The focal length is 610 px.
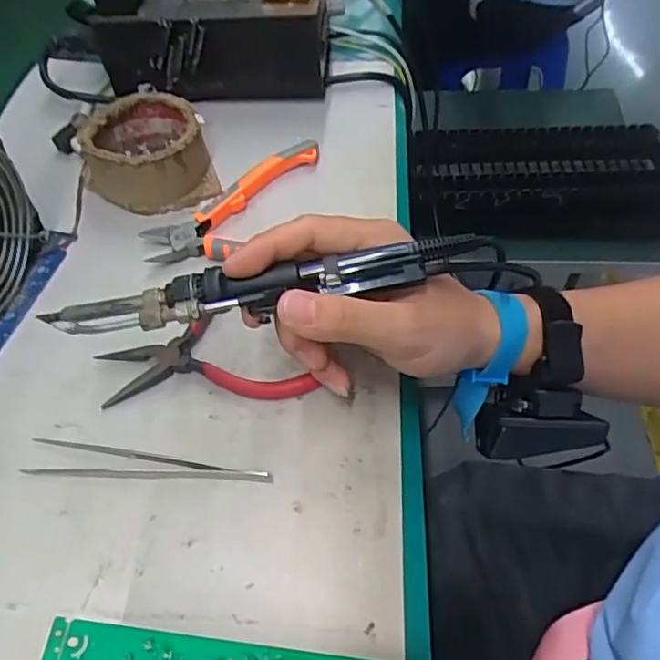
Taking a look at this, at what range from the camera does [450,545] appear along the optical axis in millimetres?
488

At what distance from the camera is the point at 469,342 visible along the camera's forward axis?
315 millimetres

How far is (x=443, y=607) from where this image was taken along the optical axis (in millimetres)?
469

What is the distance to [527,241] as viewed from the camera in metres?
0.794

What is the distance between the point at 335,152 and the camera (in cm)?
48.2

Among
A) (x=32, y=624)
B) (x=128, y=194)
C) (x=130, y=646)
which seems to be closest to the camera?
(x=130, y=646)

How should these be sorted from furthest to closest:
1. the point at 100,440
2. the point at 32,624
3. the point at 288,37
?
the point at 288,37 → the point at 100,440 → the point at 32,624

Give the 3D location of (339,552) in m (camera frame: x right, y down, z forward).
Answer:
(0.005, 0.106, 0.291)

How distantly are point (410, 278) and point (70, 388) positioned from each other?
0.671 feet

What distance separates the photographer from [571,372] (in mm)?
336

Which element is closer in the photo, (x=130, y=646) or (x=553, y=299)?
(x=130, y=646)

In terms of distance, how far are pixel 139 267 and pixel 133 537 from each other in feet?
0.585

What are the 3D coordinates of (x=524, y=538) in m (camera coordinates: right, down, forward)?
(0.149, 0.159, 0.469)

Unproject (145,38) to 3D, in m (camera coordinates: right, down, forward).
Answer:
(-0.142, -0.223, 0.470)

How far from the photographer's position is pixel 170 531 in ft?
0.978

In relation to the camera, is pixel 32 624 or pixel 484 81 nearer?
pixel 32 624

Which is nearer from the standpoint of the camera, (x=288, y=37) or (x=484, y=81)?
(x=288, y=37)

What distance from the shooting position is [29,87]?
0.504 meters

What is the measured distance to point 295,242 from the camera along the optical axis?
0.294 m

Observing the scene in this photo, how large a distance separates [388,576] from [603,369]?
18.4 centimetres

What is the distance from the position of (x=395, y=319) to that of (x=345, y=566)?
11.8 cm

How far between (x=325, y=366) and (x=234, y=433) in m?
0.063

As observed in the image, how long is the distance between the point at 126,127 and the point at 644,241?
0.646 m
